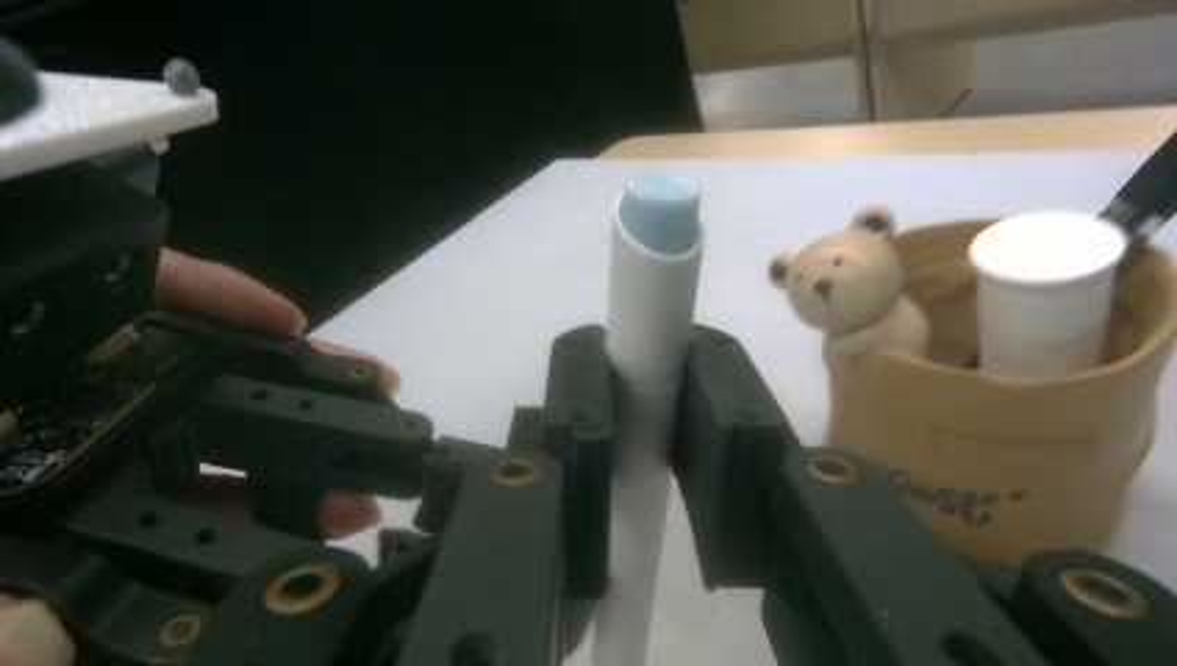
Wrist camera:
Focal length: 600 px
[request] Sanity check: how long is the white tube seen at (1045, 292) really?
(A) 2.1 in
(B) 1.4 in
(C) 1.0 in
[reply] (B)
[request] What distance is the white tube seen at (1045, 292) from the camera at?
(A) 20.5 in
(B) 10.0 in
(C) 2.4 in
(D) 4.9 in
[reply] (D)
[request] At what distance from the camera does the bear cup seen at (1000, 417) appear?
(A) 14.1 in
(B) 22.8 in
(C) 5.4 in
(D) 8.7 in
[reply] (C)
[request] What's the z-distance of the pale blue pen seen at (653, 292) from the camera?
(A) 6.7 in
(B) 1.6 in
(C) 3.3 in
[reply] (C)
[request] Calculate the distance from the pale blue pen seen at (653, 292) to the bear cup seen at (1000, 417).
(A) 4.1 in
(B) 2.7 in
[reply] (A)
